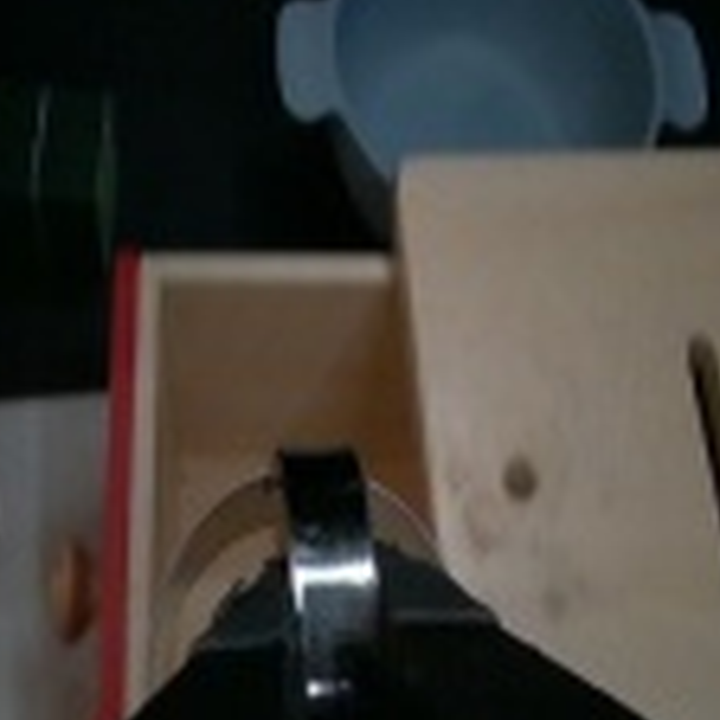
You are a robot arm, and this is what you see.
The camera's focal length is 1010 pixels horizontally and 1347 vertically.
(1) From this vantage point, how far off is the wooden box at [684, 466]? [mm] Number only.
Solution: 239
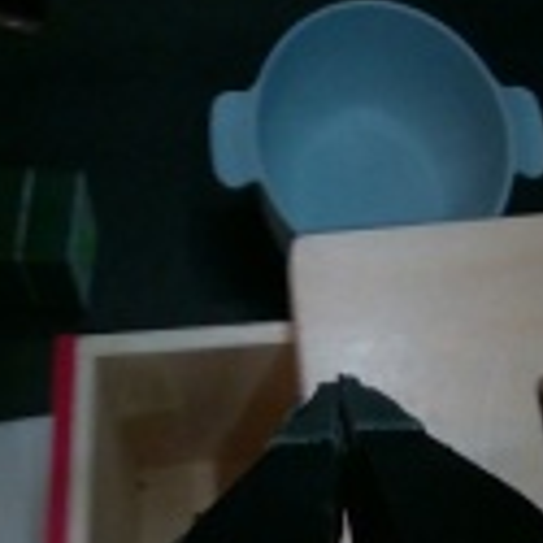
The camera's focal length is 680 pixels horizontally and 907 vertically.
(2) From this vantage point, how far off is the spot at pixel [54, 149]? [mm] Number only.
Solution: 352
